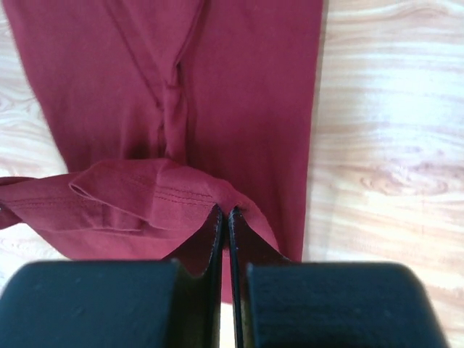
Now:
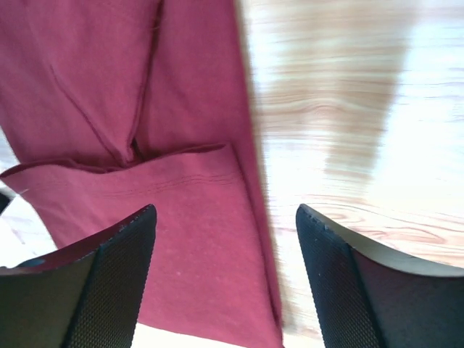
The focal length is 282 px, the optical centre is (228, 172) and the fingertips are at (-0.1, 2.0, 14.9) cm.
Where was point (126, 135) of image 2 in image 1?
[175, 53]
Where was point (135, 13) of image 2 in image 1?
out of view
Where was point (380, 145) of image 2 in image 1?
out of view
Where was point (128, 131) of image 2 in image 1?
[178, 48]
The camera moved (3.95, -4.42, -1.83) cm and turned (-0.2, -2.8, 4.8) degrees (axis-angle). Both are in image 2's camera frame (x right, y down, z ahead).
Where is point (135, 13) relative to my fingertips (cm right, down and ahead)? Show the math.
Same point in image 1: out of view, so can't triangulate
Depth ~ 15.8 cm
Right of the camera ~ -5.3 cm
Down from the camera ~ -9.1 cm
Offset = (right, down, depth) - fingertips = (-5.3, -9.1, 15.8) - (-0.1, 2.0, 14.9) = (-5.2, -11.1, 0.9) cm
Would the fingertips close on that exact spot? no
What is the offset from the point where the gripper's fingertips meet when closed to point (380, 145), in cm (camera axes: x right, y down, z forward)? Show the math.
Same point in image 1: out of view, so can't triangulate
Depth ~ 14.9 cm
Right of the camera = (x - centre x) * depth / focal length = (380 - 228) * 14.9 / 282 = 8.0 cm
Down from the camera = (y - centre y) * depth / focal length = (145 - 172) * 14.9 / 282 = -1.4 cm
Offset = (right, down, depth) - fingertips = (8.0, -1.4, 14.9) - (-0.1, 2.0, 14.9) = (8.1, -3.4, 0.0) cm
Would the fingertips close on that exact spot? no
